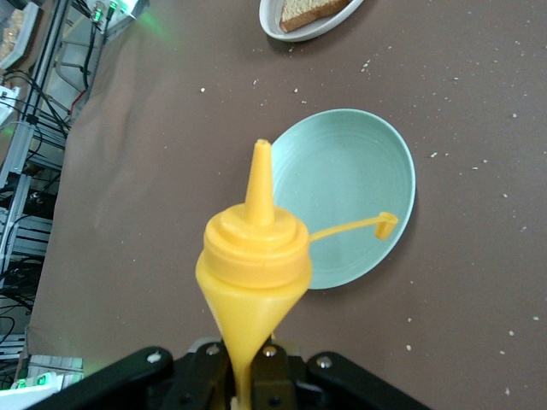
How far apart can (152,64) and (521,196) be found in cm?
73.5

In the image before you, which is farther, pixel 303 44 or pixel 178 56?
pixel 178 56

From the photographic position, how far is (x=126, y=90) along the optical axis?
77.1 cm

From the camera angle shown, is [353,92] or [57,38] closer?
[353,92]

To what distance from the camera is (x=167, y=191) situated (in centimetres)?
55.9

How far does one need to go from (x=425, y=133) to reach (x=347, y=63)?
0.148 meters

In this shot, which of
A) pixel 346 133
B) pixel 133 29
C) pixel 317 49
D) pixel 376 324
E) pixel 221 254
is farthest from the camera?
pixel 133 29

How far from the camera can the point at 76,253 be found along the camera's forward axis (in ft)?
2.243

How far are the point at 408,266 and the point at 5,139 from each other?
163.9 cm

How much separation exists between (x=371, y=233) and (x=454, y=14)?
0.824 feet

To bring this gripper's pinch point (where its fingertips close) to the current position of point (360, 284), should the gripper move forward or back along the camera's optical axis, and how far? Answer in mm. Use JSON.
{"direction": "forward", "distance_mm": 161}

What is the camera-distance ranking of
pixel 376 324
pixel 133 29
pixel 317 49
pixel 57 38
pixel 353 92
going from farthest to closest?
pixel 57 38
pixel 133 29
pixel 317 49
pixel 353 92
pixel 376 324

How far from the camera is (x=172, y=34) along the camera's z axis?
0.724 metres

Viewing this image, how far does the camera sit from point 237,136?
1.627 ft

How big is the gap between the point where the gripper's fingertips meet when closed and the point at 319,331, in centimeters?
19.2

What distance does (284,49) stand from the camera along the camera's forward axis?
49.2cm

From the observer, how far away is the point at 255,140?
1.545 feet

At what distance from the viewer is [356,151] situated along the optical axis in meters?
0.362

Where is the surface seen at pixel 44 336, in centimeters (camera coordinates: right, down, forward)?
(-46.8, 26.2, 66.1)

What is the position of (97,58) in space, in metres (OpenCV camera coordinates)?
(-0.511, -0.423, 0.936)

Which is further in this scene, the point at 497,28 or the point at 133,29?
the point at 133,29

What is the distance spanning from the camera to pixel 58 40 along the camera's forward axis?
154.4 cm

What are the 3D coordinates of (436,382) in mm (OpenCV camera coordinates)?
(130, 143, 266)

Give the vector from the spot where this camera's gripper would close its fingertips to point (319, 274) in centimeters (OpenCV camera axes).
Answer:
(5.5, 1.0, 17.4)

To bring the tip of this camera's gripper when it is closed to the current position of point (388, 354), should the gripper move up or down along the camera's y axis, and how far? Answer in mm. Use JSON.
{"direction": "down", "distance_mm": 72}

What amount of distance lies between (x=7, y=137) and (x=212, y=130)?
1291 mm

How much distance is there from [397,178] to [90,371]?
56.1 cm
